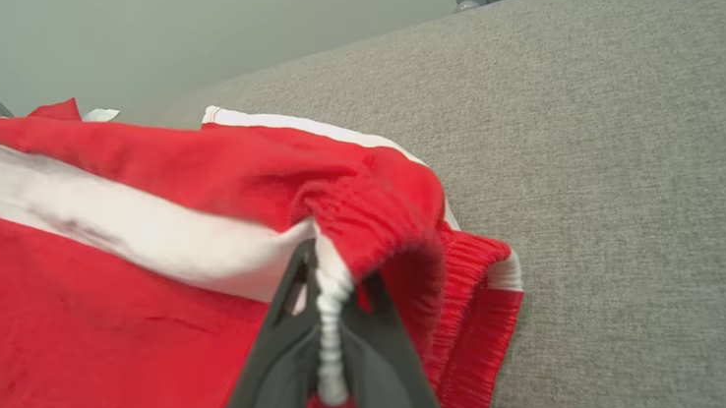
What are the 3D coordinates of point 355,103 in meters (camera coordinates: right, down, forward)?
(-0.005, -0.064, 0.311)

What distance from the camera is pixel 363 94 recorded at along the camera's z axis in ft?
1.033

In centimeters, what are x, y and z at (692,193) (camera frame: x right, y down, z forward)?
(11.8, -0.4, 18.4)

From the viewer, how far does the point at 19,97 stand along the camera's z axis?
2.768 ft

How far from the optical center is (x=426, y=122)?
10.57 inches

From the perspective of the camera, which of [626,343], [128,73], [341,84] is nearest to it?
[626,343]

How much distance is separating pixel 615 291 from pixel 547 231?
0.109 ft

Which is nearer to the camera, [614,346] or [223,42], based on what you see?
[614,346]

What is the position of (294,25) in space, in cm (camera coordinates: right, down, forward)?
(-9.6, -25.1, 67.4)

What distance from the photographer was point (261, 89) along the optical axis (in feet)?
1.271

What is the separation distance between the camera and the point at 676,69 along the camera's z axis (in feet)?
0.756

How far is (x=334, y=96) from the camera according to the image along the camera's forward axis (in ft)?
1.075

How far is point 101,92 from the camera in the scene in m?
0.809

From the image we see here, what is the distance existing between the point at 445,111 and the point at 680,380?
0.165m

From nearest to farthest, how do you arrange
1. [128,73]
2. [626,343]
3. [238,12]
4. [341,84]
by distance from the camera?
[626,343] → [341,84] → [238,12] → [128,73]

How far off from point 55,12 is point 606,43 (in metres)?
0.777

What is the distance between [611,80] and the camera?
23.9cm

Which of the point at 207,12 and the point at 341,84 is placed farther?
the point at 207,12

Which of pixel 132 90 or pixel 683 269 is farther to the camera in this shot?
pixel 132 90

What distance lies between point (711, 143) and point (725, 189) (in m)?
0.024

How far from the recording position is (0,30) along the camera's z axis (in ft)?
2.427

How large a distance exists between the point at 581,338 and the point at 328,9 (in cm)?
58.8

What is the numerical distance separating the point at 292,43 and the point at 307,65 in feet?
1.095
